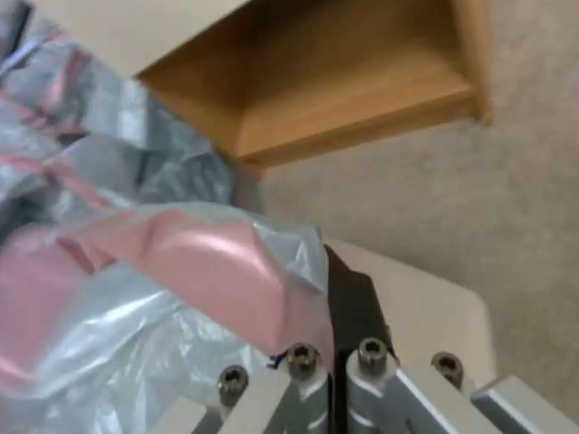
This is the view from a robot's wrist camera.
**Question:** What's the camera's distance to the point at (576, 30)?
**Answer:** 41.3 cm

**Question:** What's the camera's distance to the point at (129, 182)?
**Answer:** 53.6 cm

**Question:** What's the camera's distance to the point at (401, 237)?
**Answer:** 47.8 cm

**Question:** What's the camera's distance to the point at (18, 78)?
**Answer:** 76.5 cm

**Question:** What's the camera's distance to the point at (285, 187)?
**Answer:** 62.1 cm

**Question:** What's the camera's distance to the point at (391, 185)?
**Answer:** 50.5 cm

